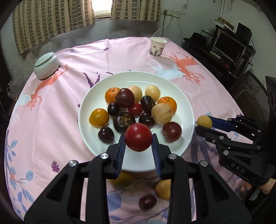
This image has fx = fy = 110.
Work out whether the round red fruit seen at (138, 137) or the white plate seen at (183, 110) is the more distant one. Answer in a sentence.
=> Comparing how far the round red fruit seen at (138, 137) and the white plate seen at (183, 110) are from the camera, the farther is the white plate.
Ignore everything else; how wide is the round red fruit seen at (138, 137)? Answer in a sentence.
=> To grasp the round red fruit seen at (138, 137), the gripper must open about 2.9 cm.
